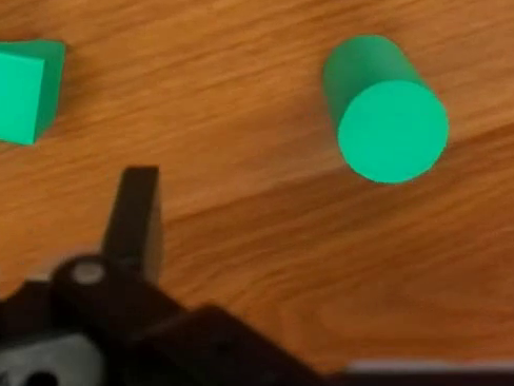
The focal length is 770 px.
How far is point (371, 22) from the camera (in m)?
0.265
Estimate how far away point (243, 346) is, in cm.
9.0
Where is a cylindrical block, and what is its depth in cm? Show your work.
Location: (391, 118)
Edges: (338, 142), (420, 78)
Size in pixels = √((420 - 338)² + (142 - 78)²) = 104 px
True size ≈ 2.8 cm
Distance = focal length · true size / size in pixels = 770 · 2.8 / 104 = 20.7 cm
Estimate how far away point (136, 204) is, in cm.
13.5
